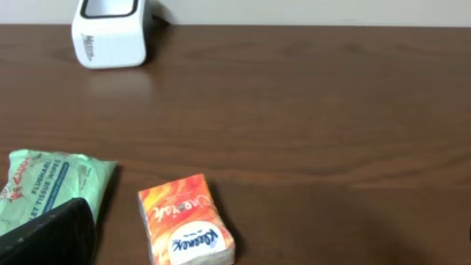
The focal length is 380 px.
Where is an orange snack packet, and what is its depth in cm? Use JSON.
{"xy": [191, 240], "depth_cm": 24.2}
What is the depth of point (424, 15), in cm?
58.2
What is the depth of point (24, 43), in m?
0.56
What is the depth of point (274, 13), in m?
0.59
